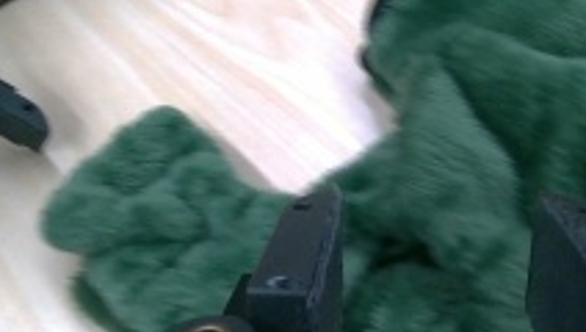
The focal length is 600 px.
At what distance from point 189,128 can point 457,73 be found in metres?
0.096

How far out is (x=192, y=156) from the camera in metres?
0.211

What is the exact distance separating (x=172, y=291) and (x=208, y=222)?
2.4 cm

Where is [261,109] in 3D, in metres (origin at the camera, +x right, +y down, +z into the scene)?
(-0.012, -0.022, 0.245)

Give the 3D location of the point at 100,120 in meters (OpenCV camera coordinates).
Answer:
(-0.077, -0.018, 0.260)

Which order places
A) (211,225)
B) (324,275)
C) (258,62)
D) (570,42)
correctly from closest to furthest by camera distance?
(324,275)
(570,42)
(211,225)
(258,62)

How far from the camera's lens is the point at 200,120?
0.248 metres

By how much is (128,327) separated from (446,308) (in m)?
0.099

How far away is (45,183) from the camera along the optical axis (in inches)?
9.72

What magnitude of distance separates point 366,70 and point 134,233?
10.9cm

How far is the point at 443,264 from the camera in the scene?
0.528 feet

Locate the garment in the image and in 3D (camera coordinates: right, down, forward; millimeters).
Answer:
(568, 125), at (72, -11, 149)

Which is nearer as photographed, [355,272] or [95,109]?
[355,272]

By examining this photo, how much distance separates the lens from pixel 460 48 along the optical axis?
17.5 cm

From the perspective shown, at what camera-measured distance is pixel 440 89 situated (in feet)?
0.567

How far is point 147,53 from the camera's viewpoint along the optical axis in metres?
0.277

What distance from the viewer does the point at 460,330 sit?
15.9cm

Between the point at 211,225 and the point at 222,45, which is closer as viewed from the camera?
the point at 211,225
